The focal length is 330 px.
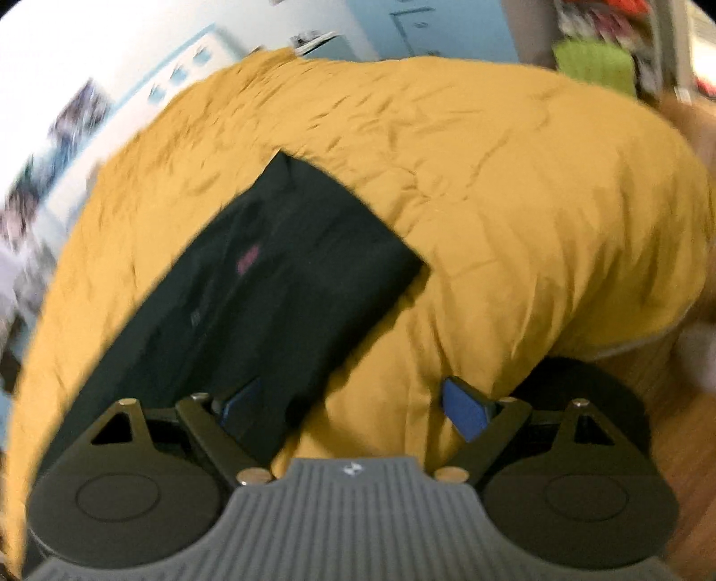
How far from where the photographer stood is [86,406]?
29.2 cm

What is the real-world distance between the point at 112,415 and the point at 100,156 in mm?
2181

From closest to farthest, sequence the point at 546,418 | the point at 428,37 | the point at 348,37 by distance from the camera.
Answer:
the point at 546,418, the point at 428,37, the point at 348,37

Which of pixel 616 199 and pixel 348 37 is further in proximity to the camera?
pixel 348 37

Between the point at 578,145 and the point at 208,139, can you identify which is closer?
the point at 578,145

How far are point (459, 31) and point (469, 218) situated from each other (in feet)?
5.334

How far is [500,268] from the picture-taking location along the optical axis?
13.8 centimetres

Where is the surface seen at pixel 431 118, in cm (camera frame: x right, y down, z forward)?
(6.7, -15.6, 25.6)

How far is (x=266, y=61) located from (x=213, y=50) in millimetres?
693

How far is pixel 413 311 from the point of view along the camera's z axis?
0.486ft

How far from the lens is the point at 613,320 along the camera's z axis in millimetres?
164

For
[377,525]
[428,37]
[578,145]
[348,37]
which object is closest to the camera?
[377,525]

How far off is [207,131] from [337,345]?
948 mm

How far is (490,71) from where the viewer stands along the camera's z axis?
268mm

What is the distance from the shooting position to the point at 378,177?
0.803 feet

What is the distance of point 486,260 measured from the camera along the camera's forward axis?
141 millimetres

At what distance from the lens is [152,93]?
1.392 m

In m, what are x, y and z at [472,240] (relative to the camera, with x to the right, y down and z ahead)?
(0.056, -0.027, 0.149)

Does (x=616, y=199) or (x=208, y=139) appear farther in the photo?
(x=208, y=139)

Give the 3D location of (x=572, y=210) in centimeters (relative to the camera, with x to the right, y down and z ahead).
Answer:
(11.0, -4.4, 13.8)

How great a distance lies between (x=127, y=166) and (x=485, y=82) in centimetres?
153.3

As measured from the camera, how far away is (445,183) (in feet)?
0.645

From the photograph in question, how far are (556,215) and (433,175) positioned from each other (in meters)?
0.092
